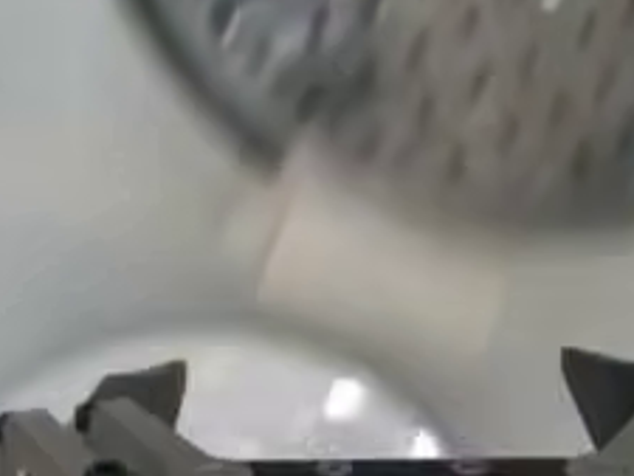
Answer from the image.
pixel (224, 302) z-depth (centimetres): 48.1
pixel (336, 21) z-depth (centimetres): 34.4
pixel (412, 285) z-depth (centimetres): 29.9
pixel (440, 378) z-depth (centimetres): 50.7
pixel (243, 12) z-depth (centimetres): 33.5
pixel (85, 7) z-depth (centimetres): 46.6
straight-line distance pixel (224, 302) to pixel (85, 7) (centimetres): 16.6
